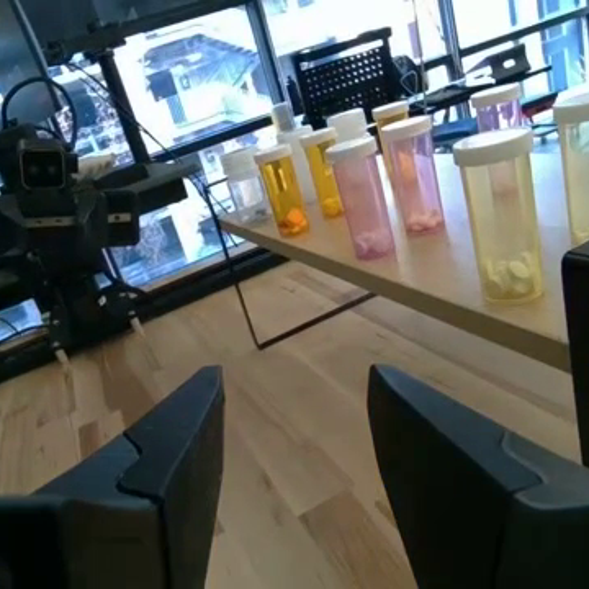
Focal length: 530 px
(1) In terms of the image's left and right, which way does the white cap located at (490, 148) go to reach the pink medicine bottle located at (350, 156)?
Solution: Left
(2) Is the pink medicine bottle too big across to fit between gripper fingers set to 32 millimetres? Yes or no?
Solution: No
(3) Does the pink medicine bottle have to move farther from or closer to the camera to get to the white cap located at (490, 148)?
Solution: Closer
